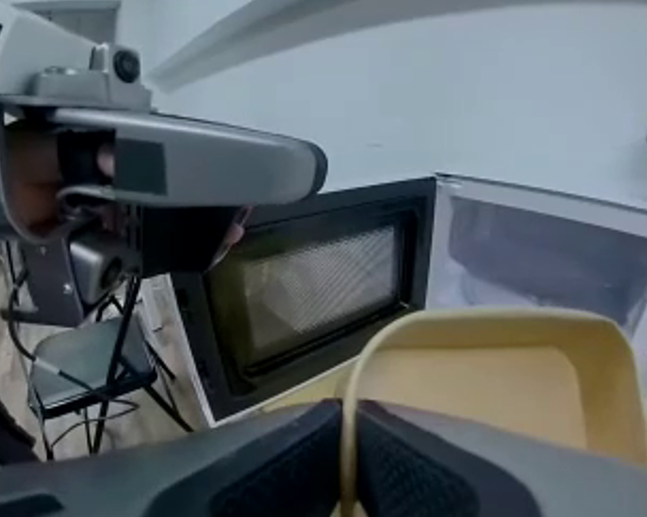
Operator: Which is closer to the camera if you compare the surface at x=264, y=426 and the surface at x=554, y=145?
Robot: surface at x=264, y=426
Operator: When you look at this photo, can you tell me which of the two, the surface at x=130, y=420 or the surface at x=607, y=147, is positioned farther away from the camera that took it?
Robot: surface at x=130, y=420
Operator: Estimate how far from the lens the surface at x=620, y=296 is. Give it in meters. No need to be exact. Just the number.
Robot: 0.43
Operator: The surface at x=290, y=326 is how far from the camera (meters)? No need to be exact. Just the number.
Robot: 0.38
